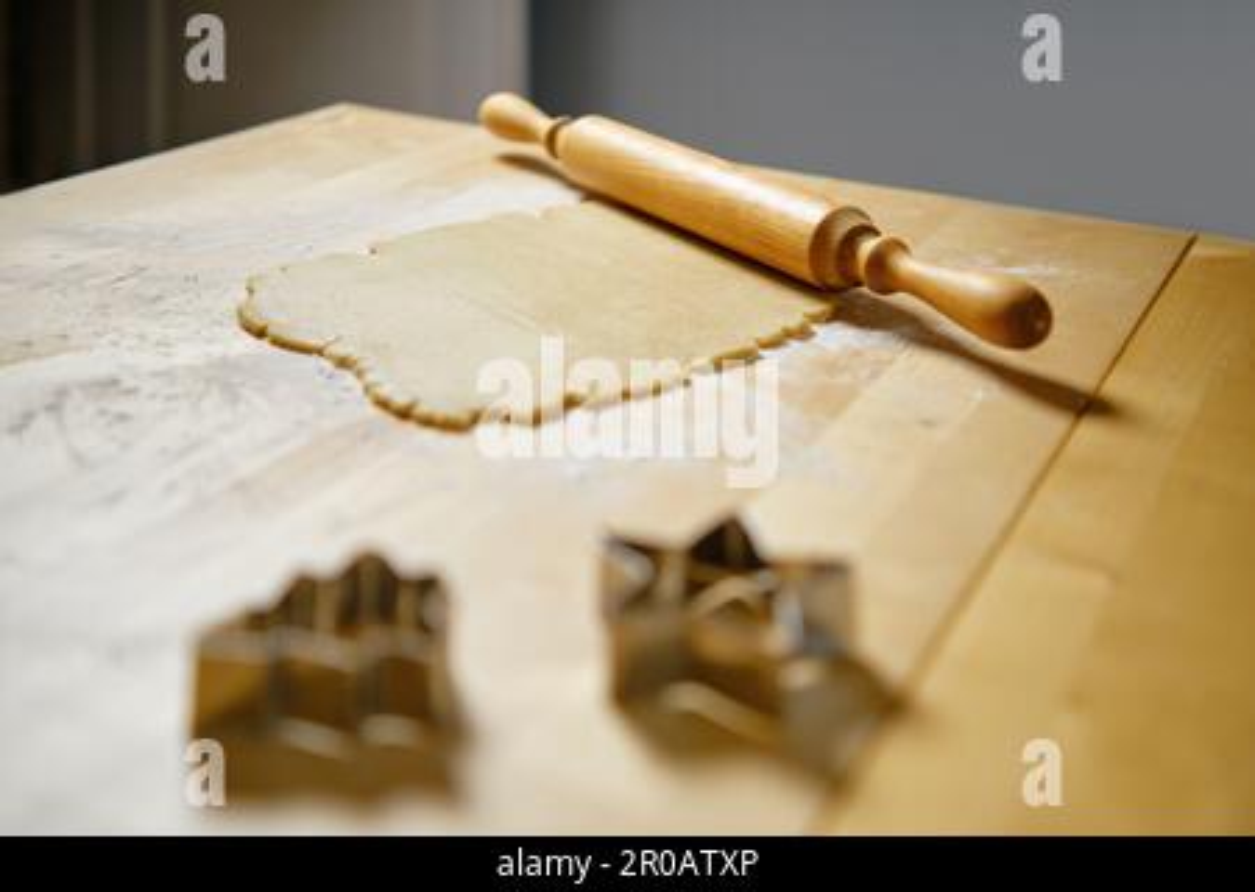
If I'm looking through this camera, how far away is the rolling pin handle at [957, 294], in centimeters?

118.7 cm.

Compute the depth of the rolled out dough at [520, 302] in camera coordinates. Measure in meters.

1.266 m.

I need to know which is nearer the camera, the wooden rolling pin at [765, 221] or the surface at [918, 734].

The surface at [918, 734].

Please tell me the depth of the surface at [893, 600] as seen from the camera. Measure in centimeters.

97.5 cm.

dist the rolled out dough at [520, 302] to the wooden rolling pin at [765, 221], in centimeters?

15.9 cm.

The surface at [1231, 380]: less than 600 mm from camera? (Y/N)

N.

